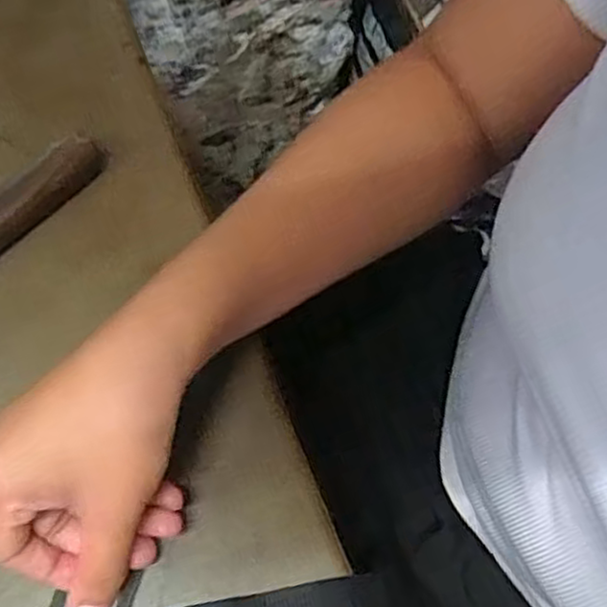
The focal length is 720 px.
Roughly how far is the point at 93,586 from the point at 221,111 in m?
0.475

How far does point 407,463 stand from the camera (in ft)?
1.620

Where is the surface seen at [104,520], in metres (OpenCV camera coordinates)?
(-0.073, 0.079, 0.249)

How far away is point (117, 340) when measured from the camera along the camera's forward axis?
25.0 cm

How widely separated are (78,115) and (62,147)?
0.048 meters

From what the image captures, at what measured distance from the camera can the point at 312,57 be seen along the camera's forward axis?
63.2cm

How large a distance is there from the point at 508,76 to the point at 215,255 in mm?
148

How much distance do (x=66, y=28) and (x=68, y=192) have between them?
0.120 meters

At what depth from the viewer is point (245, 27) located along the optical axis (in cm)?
57.0

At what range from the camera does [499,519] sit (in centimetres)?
37.9

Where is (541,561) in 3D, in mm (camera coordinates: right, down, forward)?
(114, 128, 363)

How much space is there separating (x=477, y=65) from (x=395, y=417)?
0.252 meters

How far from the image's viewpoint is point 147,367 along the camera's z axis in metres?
0.246

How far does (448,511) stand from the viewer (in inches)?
16.54

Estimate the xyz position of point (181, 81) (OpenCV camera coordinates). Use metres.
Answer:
(-0.102, -0.179, 0.596)

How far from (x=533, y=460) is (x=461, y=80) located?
17.2 cm

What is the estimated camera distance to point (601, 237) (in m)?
0.247

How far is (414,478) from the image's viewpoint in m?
0.490
